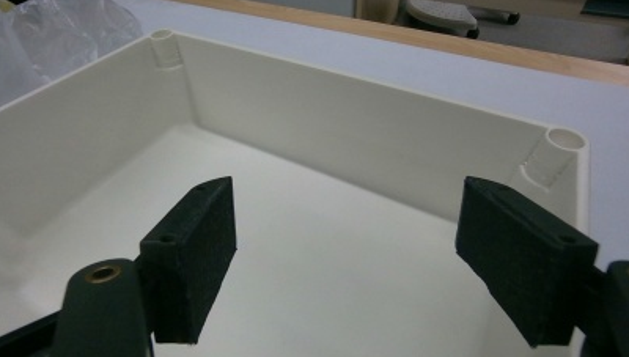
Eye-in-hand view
Input: Depth estimate for the spot at pixel [128, 90], please.
Output: Measured from the camera, the spot at pixel [128, 90] is 25.5 centimetres away.
Input: Depth estimate for the spot at pixel [478, 343], please.
Output: Measured from the camera, the spot at pixel [478, 343] is 17.0 centimetres away.
Input: Depth estimate for the spot at pixel [433, 173], please.
Output: Measured from the camera, the spot at pixel [433, 173] is 21.6 centimetres away.
Input: Depth estimate for the spot at pixel [518, 175], please.
Output: Measured from the camera, the spot at pixel [518, 175] is 18.6 centimetres away.
Input: Depth estimate for the spot at pixel [128, 30], please.
Output: Measured from the camera, the spot at pixel [128, 30] is 33.3 centimetres away.
Input: Depth estimate for the spot at pixel [491, 40], please.
Output: Measured from the camera, the spot at pixel [491, 40] is 173.8 centimetres away.
Input: does the camera sit more than 400 centimetres from the spot at pixel [371, 14]
Return a boolean.
Output: false
Input: What's the straight distance from the spot at pixel [433, 173] over to the spot at pixel [371, 14]?
Output: As the crow flies, the spot at pixel [433, 173] to the spot at pixel [371, 14] is 160.0 centimetres.
